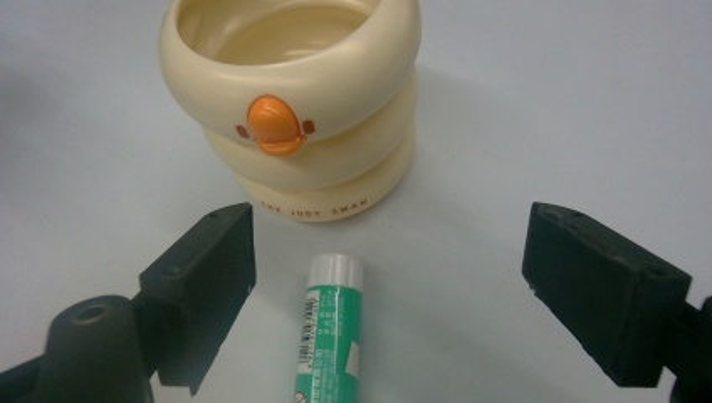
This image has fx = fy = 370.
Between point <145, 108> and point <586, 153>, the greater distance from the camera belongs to point <145, 108>.
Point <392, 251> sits 18.6 cm from the camera.
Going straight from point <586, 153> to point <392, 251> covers 12.2 cm.
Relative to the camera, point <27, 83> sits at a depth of 28.2 cm.
